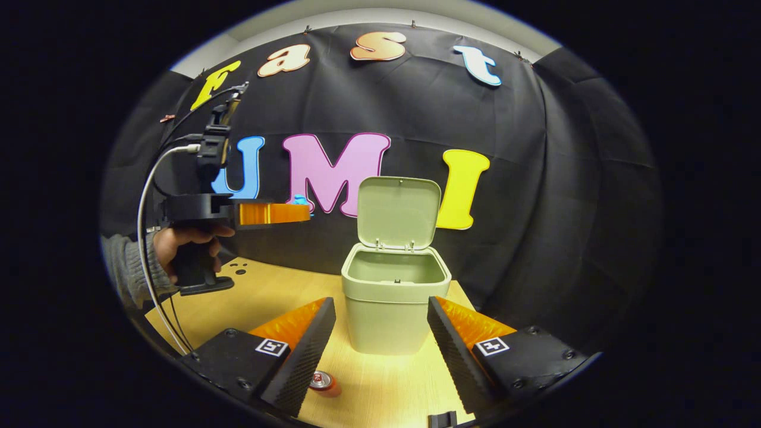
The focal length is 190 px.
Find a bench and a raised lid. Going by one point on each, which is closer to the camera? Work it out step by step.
Bench: pixel (279, 291), depth ≈ 59.4 cm
Raised lid: pixel (398, 211), depth ≈ 44.6 cm
Comparison: 44.6 < 59.4
Closer: raised lid
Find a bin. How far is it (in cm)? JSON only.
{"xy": [392, 296], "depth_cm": 28.6}
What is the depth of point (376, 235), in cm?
47.6
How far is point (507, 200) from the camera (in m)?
0.572
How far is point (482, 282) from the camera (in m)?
0.703
